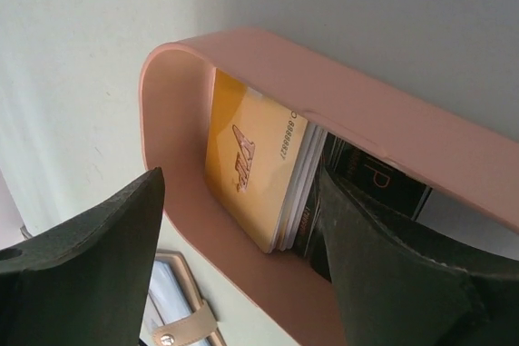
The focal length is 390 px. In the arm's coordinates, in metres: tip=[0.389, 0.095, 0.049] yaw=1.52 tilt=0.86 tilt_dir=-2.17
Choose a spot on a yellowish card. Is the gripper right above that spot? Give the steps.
Yellowish card: at (256, 128)
Going straight down, the gripper lands at: (267, 162)
Gap right in the picture ≈ -0.007 m
Gap up in the picture ≈ 0.014 m
Picture right, in the arm's axes = (cos(yaw), sin(yaw)) = (cos(1.52), sin(1.52)) = (0.051, 0.999)
Picture up, in the arm's axes = (-sin(yaw), cos(yaw)) = (-0.999, 0.051)
Move = gap right × picture right + gap up × picture up = -0.007 × (0.051, 0.999) + 0.014 × (-0.999, 0.051) = (-0.014, -0.006) m
Target = tip + move = (0.389, 0.095) + (-0.014, -0.006) = (0.375, 0.089) m
Distance to move = √((-0.014)² + (-0.006)²) = 0.015 m
Lined up (within 0.02 m)? 0.015 < 0.02, so yes
